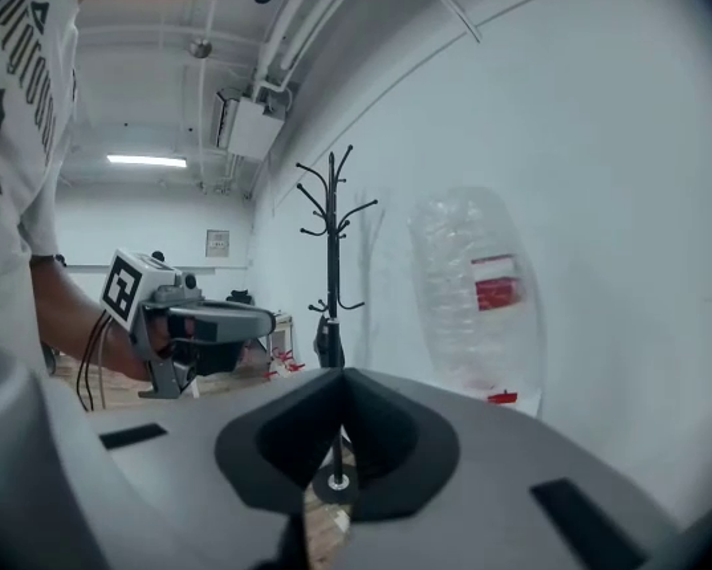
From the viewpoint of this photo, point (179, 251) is 3.04 m away.
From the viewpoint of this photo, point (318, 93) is 1.45 m away.
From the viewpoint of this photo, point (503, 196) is 0.52 m away.
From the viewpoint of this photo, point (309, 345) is 1.58 m away.
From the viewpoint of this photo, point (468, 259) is 0.38 m away.
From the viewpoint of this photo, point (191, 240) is 3.19 m away.
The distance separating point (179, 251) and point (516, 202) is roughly 4.69 m.
